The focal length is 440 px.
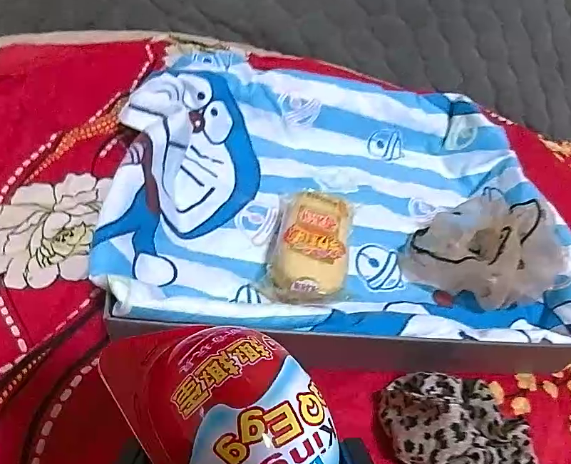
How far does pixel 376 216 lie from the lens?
32.3 cm

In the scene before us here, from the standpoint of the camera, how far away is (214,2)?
52.6 centimetres

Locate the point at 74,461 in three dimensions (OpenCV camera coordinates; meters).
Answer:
(-0.092, 0.096, 0.156)

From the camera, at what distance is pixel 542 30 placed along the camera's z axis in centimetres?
57.3

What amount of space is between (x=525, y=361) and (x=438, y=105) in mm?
246

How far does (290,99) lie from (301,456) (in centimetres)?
31.6

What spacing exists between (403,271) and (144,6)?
0.476 m

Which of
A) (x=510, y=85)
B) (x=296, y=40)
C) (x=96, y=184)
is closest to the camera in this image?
(x=96, y=184)

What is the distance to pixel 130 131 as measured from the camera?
0.317m

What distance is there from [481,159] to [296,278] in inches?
9.51

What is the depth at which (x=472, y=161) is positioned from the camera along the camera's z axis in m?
0.377

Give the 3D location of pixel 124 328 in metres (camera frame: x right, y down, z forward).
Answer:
(-0.073, 0.042, 0.187)

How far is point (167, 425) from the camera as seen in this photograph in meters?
0.094

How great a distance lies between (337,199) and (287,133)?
10.9 cm

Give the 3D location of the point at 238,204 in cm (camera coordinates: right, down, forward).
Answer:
(-3.1, -1.9, 29.9)

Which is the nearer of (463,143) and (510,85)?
(463,143)

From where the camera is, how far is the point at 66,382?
7.03 inches

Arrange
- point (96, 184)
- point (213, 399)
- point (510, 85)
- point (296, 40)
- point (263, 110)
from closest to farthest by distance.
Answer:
point (213, 399), point (96, 184), point (263, 110), point (296, 40), point (510, 85)

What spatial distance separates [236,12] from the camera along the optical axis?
0.537 metres

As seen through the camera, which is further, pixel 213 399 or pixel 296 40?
pixel 296 40

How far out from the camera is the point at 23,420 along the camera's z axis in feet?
0.515

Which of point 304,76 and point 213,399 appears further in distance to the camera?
point 304,76

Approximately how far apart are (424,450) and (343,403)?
53mm
